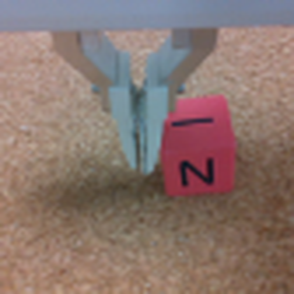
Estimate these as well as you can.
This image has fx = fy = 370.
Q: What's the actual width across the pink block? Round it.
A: approx. 0.03 meters
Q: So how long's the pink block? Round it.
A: approx. 0.05 meters
